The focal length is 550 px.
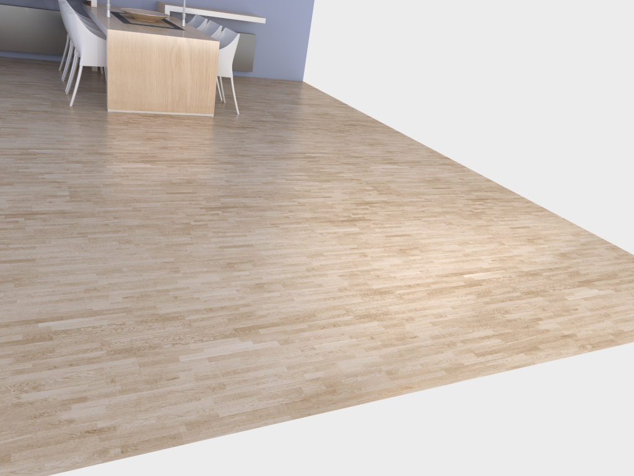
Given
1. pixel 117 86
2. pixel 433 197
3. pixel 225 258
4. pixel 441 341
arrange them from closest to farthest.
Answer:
pixel 441 341 → pixel 225 258 → pixel 433 197 → pixel 117 86

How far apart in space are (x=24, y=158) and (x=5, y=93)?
6.03 ft

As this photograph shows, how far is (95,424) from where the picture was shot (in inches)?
68.4

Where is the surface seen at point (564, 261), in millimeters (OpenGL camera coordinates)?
(1594, -154, -3538)

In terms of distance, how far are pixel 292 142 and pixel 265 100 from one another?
1.77 m

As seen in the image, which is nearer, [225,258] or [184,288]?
[184,288]

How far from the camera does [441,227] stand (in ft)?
12.3

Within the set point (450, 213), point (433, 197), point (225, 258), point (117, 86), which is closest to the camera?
point (225, 258)

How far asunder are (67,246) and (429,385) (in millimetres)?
1842

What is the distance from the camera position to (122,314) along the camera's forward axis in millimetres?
2280

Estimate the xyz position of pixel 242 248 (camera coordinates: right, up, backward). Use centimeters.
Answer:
(-41, -6, -299)

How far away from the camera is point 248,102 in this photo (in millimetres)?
6337

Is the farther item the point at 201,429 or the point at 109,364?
the point at 109,364

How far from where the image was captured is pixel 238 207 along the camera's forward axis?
3492 mm

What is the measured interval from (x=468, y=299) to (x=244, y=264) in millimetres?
1183

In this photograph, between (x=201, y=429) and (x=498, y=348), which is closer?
(x=201, y=429)

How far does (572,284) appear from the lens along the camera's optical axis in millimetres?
3249

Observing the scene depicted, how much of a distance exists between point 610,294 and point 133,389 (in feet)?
8.83

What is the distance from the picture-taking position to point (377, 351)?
7.65ft

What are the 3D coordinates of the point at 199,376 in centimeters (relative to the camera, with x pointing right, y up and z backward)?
(-43, -51, -201)

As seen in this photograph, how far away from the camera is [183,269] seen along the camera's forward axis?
2.69m

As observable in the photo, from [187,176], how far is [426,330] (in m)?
2.11

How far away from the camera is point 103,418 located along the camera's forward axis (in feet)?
5.78
